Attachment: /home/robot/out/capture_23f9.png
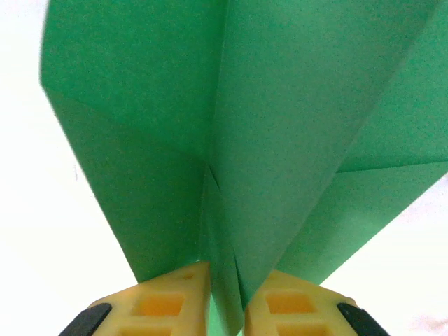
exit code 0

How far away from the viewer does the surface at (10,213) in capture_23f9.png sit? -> approx. 8.9 cm
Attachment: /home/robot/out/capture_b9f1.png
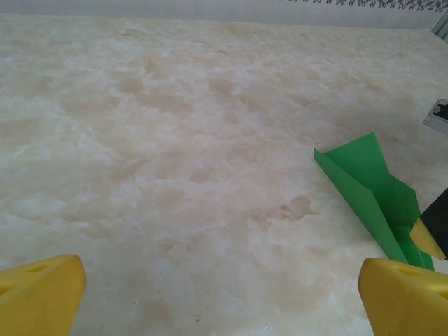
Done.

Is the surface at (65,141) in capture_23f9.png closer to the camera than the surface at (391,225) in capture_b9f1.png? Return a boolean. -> true
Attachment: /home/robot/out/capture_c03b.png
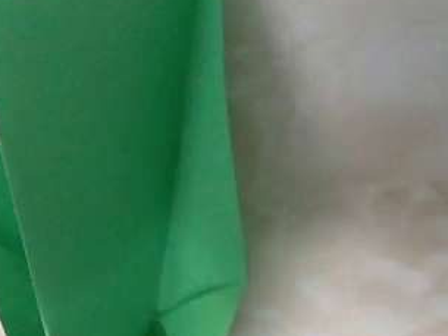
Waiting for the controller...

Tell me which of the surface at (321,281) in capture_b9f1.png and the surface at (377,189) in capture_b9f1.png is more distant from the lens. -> the surface at (377,189) in capture_b9f1.png
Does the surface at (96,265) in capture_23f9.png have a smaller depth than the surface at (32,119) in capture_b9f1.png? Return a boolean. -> true
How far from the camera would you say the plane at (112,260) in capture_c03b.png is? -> approx. 15.5 cm
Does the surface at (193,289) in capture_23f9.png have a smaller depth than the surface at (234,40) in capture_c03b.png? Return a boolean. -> true
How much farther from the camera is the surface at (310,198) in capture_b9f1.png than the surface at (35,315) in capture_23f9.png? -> 21.2 cm
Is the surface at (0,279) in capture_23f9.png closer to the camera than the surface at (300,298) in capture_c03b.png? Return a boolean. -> true
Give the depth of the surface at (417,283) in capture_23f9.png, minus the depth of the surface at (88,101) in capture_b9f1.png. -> -24.0 cm
